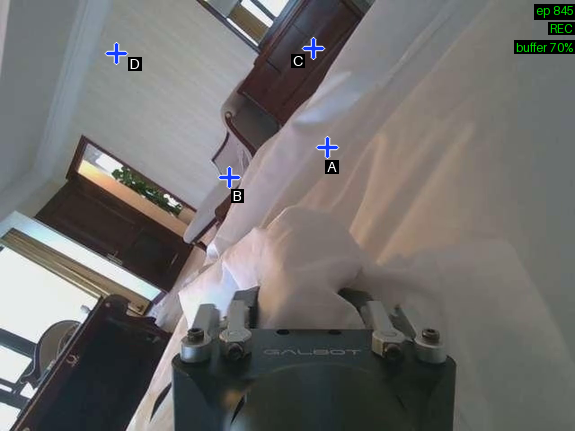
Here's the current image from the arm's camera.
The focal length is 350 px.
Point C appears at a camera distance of 2.7 meters.
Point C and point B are 1.7 meters apart.
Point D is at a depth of 3.5 meters.
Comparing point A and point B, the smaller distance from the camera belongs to point A.
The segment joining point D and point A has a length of 3.9 meters.
